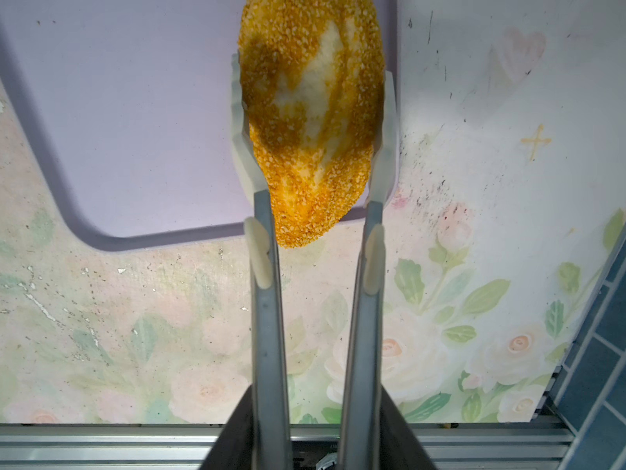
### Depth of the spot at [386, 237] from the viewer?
24.4 cm.

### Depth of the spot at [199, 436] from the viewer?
30.7 cm.

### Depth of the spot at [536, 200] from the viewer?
24.3 cm.

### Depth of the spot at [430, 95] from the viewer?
21.1 cm.

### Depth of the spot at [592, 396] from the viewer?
32.8 cm.

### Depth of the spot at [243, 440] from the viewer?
5.9 cm.

